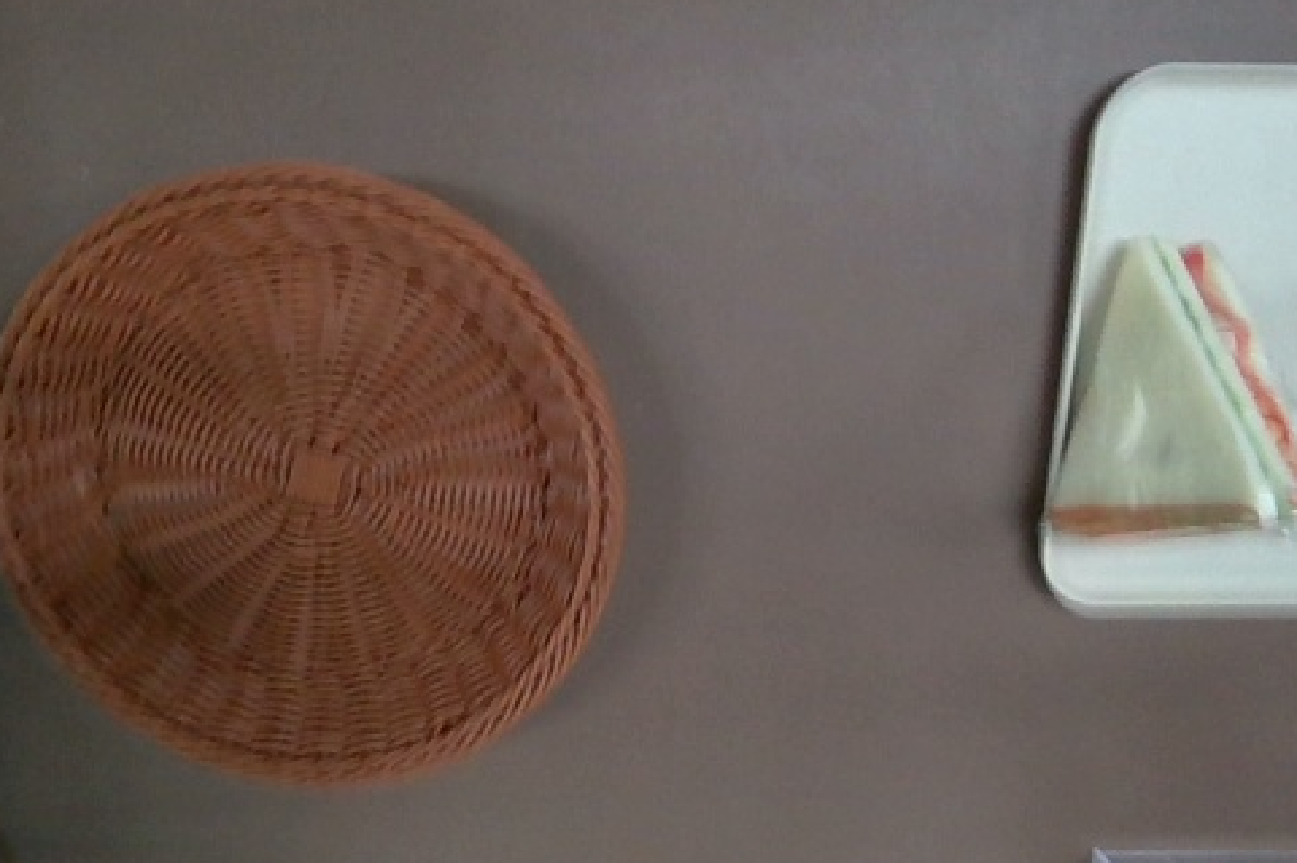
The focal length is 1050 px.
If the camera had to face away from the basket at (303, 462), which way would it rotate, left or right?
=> right
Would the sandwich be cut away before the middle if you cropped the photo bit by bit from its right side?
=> yes
